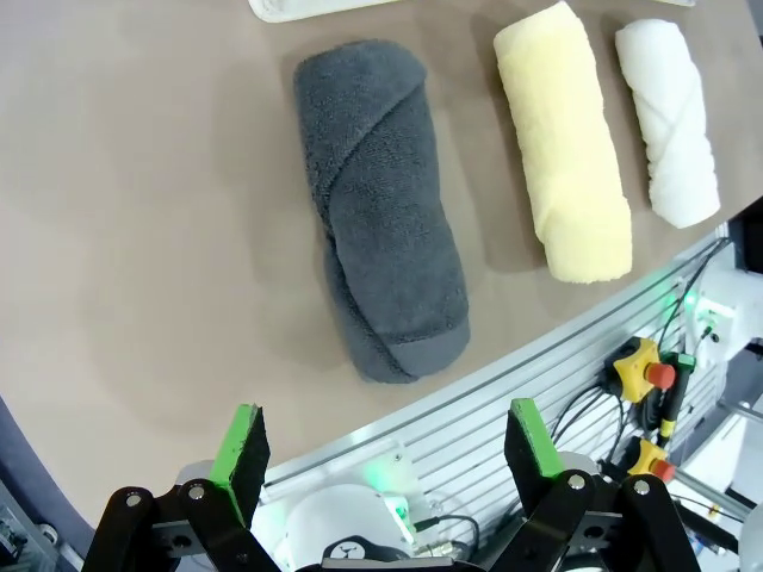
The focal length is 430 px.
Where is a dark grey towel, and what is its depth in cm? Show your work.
Location: (382, 228)
Edge pixels: (321, 223), (440, 201)
Size in the image = sqrt((440 - 321)**2 + (223 - 201)**2) = 121 px
Real size ~ 7.4 cm
Depth = focal length * real size / size in the image = 430 * 7.4 / 121 = 26.3 cm
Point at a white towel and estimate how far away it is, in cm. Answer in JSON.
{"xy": [668, 119], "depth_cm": 32.9}
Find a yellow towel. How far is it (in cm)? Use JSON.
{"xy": [563, 143], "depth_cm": 28.6}
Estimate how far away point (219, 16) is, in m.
0.246
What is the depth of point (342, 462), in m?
0.504
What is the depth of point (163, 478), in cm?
29.4
